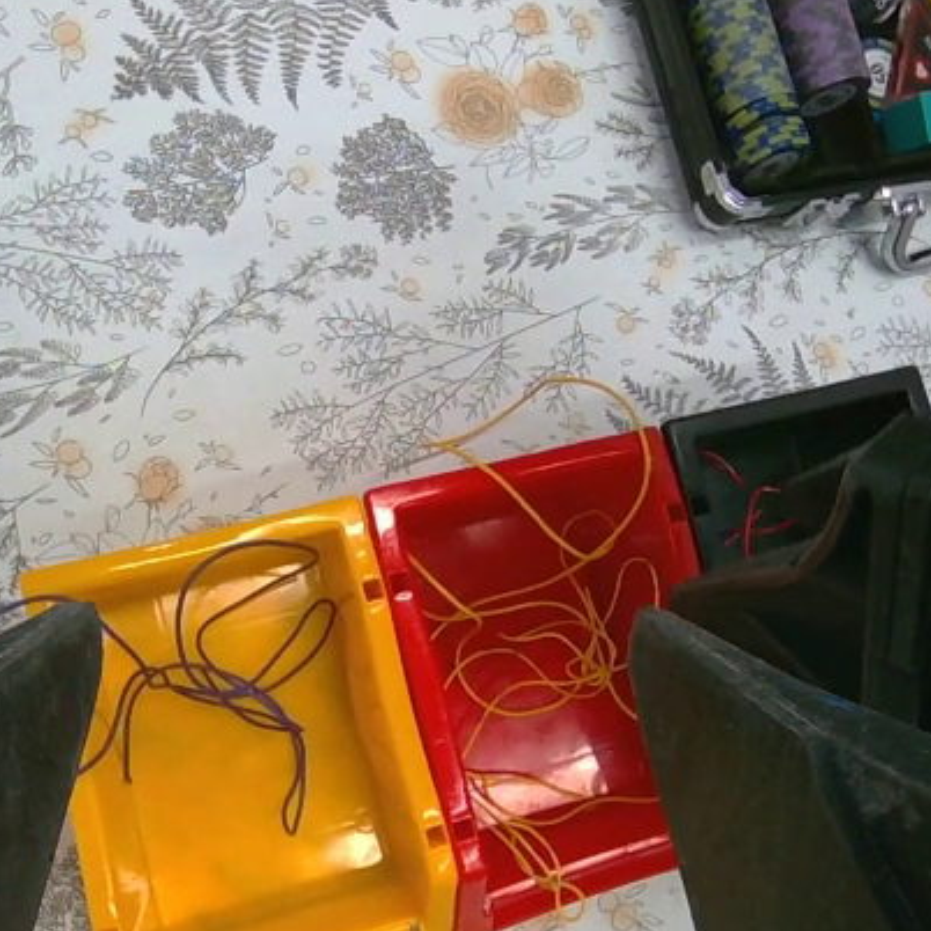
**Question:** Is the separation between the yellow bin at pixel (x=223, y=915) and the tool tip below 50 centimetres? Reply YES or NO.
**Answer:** YES

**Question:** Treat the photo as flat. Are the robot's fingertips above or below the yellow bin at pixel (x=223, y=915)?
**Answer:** above

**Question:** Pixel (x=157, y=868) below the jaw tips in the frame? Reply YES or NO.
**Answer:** YES

